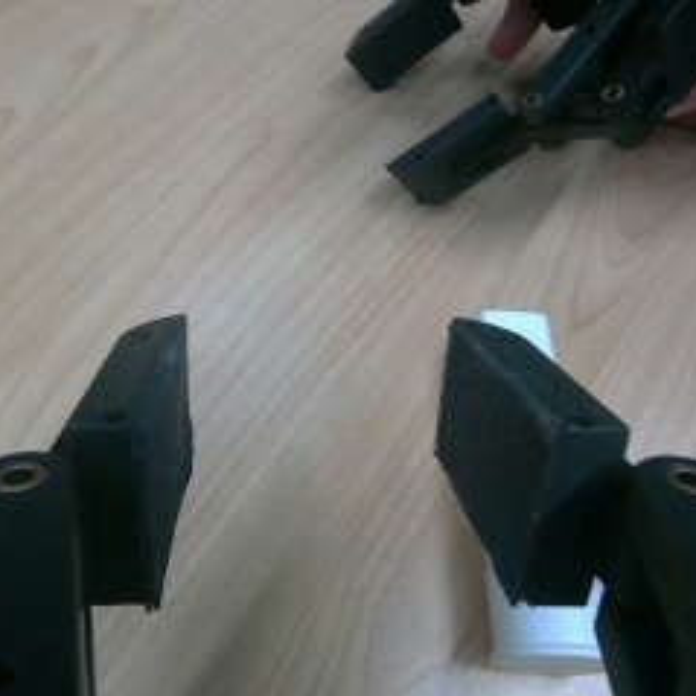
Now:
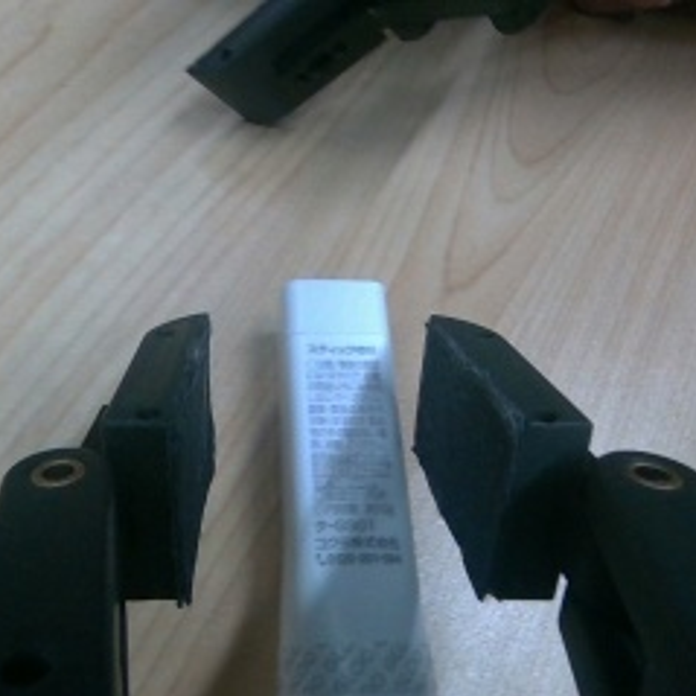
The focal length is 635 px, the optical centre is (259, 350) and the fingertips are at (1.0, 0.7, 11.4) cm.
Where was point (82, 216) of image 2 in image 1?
[309, 263]
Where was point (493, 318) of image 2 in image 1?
[609, 348]
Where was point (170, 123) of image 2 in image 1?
[363, 201]
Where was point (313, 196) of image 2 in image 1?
[471, 256]
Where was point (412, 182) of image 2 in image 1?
[543, 248]
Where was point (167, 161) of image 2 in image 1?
[364, 228]
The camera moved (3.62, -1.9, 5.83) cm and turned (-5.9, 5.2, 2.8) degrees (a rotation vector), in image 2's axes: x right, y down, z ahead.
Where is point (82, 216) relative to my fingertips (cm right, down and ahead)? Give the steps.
Match in image 1: (309, 263)
Lens distortion: small
With the camera's turn undone = (309, 263) rotated by (5.9, -5.2, -2.8) degrees = (246, 195)
Disparity in x = 246 − 82 = 164 px
Pixels from centre = 246 − 259 = -13 px
Depth = (focal length × move right − pixels from centre × move ahead) ÷ disparity = (635 × 3.62 − (-13) × 5.83) ÷ 164 = (2298.7 − (-75.79)) ÷ 164 = 2374.49 ÷ 164 = 14.5 cm
Right of the camera = (x − centre x) × depth ÷ focal length = (82 − 259) × 14.5 ÷ 635 = -4.0 cm
Down from the camera = (y − centre y) × depth ÷ focal length = (216 − 350) × 14.5 ÷ 635 = -3.1 cm
From the fingertips = (right, down, depth) − fingertips = (-4.0, -3.1, 14.5) − (1.0, 0.7, 11.4) = (-5.0, -3.8, 3.1) cm
Between the fingers? no
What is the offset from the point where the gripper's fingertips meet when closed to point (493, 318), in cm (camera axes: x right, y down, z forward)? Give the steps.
Match in image 1: (609, 348)
Lens distortion: small
With the camera's turn undone = (609, 348) rotated by (5.9, -5.2, -2.8) degrees = (537, 269)
Disparity in y = 269 − 318 = -49 px
Pixels from centre = 269 − 350 = -81 px
Depth = (focal length × move down − pixels from centre × move ahead) ÷ disparity = (635 × (-1.9) − (-81) × 5.83) ÷ (-49) = (-1206.5 − (-472.23)) ÷ (-49) = -734.27 ÷ (-49) = 15.0 cm
Right of the camera = (x − centre x) × depth ÷ focal length = (493 − 259) × 15.0 ÷ 635 = 5.5 cm
Down from the camera = (y − centre y) × depth ÷ focal length = (318 − 350) × 15.0 ÷ 635 = -0.8 cm
From the fingertips = (right, down, depth) − fingertips = (5.5, -0.8, 15.0) − (1.0, 0.7, 11.4) = (4.5, -1.5, 3.6) cm
Between the fingers? no
